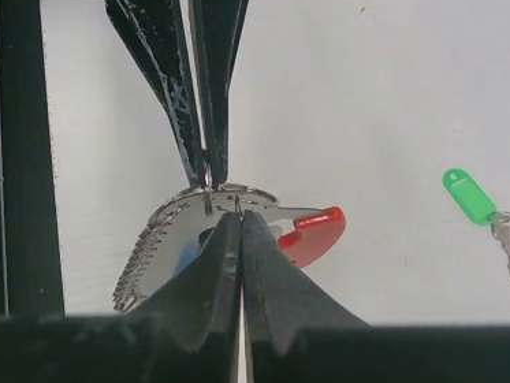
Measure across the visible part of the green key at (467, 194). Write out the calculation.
True size ~ 4.6 cm
Edges: (448, 171), (490, 222)
Apparent size = sqrt((490 - 448)**2 + (222 - 171)**2) = 66 px
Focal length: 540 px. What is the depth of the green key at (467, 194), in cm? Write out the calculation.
Depth = focal length * true size / apparent size = 540 * 4.6 / 66 = 37.6 cm
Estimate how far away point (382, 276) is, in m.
0.358
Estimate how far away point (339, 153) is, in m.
0.398
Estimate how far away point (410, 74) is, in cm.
44.0
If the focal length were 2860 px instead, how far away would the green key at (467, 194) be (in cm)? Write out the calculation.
Depth = focal length * true size / apparent size = 2860 * 4.6 / 66 = 199.3 cm
